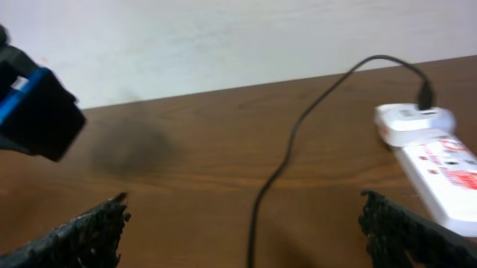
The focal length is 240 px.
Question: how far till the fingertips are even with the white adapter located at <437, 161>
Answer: about 15.8 centimeters

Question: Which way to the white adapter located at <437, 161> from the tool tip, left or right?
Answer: right

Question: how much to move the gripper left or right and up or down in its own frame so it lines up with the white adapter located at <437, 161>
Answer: right: 22.2 centimeters; down: 6.7 centimeters

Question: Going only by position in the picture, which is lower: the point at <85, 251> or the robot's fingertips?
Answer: the point at <85, 251>

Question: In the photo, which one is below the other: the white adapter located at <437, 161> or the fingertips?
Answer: the fingertips

